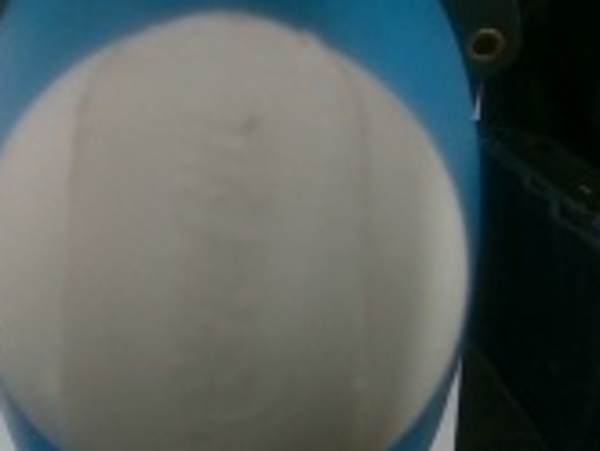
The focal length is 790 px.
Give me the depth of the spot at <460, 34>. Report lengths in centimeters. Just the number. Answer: 11.1
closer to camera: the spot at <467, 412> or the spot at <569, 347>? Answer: spot at <569, 347>
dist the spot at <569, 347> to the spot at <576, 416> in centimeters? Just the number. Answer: 0.6
